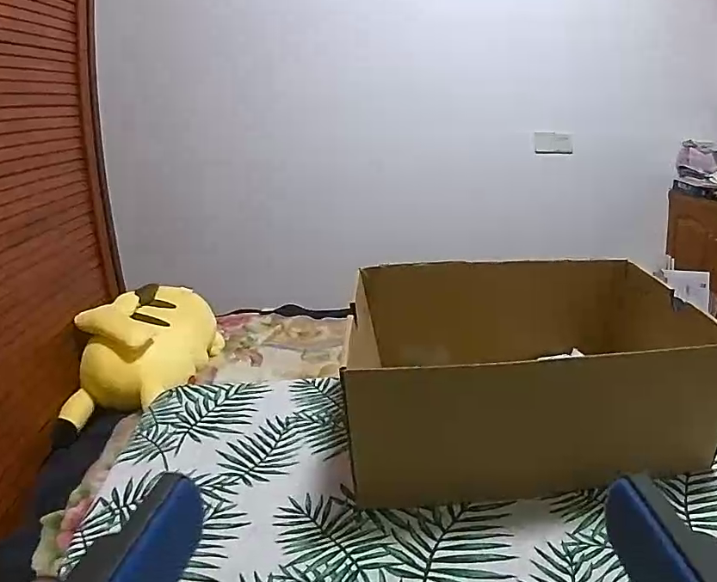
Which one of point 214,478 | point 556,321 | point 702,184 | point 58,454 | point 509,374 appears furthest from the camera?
point 702,184

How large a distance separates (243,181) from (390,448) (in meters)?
1.917

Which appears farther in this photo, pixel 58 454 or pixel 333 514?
pixel 58 454

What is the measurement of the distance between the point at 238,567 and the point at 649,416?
1.040 feet

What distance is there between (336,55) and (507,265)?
169.9 cm

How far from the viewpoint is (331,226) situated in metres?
2.181

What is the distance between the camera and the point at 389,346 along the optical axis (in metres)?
0.578

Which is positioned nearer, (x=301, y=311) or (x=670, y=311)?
(x=670, y=311)

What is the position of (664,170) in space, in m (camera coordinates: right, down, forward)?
(1.367, -0.575, 2.074)

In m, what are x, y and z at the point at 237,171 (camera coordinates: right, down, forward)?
(-0.498, -0.493, 2.106)

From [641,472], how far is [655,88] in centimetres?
219.6

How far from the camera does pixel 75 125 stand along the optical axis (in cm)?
103.5

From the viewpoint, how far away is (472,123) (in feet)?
6.706

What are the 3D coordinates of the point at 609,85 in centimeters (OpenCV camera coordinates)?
(105.0, -90.5, 196.7)

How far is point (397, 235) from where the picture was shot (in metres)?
2.196

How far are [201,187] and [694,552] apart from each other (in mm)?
2229

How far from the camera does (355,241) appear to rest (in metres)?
2.201

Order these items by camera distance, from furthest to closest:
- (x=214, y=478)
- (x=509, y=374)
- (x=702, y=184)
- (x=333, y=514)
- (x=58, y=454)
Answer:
(x=702, y=184)
(x=58, y=454)
(x=214, y=478)
(x=333, y=514)
(x=509, y=374)

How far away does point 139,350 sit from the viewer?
0.971 metres

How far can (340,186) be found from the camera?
2127 millimetres

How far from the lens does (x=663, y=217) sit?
2.145 m

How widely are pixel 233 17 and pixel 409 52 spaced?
725mm

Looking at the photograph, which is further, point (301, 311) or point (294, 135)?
point (294, 135)
